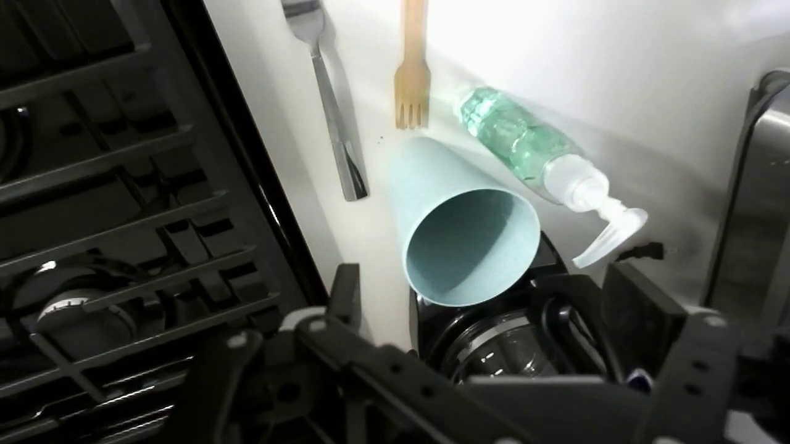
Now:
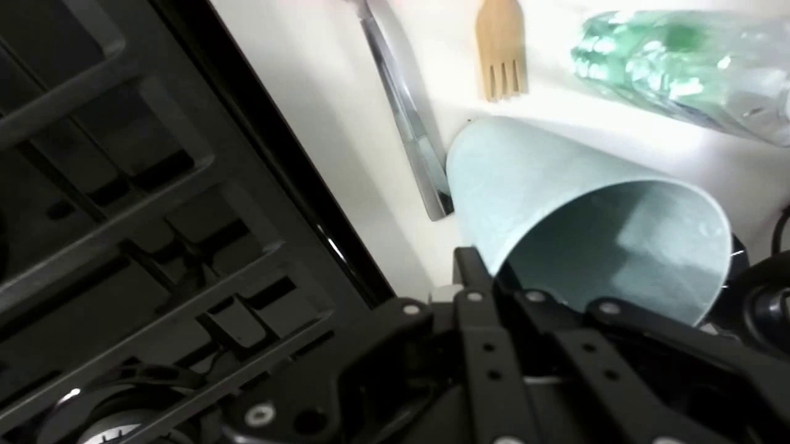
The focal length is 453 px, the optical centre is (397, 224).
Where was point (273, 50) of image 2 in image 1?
[249, 61]
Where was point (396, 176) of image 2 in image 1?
[322, 164]
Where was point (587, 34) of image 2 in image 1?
[473, 97]
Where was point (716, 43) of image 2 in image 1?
[523, 134]
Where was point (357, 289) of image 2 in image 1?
[275, 236]
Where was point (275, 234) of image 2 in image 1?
[224, 184]
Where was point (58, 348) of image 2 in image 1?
[51, 229]
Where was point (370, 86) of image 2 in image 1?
[313, 99]
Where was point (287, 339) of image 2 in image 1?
[218, 258]
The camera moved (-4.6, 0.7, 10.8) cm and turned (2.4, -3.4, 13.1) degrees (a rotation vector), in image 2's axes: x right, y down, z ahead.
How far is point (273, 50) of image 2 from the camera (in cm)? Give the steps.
Match in image 1: (249, 61)
Lens distortion: small
With the camera's turn undone = (249, 61) rotated by (-2.4, 3.4, -13.1) degrees = (250, 118)
Parallax in y = 118 − 50 = 68 px
Pixels from centre = 118 − 224 = -106 px
Depth = (focal length × move down − pixels from centre × move ahead) ÷ parallax = (453 × 0.7 − (-106) × 10.8) ÷ 68 = (317.1 − (-1144.8)) ÷ 68 = 1461.9 ÷ 68 = 21.5 cm
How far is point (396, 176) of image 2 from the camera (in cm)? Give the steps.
Match in image 1: (322, 164)
Lens distortion: small
With the camera's turn undone = (322, 164) rotated by (-2.4, 3.4, -13.1) degrees = (340, 199)
Parallax in x = 340 − 396 = -56 px
Pixels from centre = 340 − 397 = -57 px
Depth = (focal length × move right − pixels from centre × move ahead) ÷ parallax = (453 × (-4.6) − (-57) × 10.8) ÷ (-56) = (-2083.8 − (-615.6)) ÷ (-56) = -1468.2 ÷ (-56) = 26.2 cm
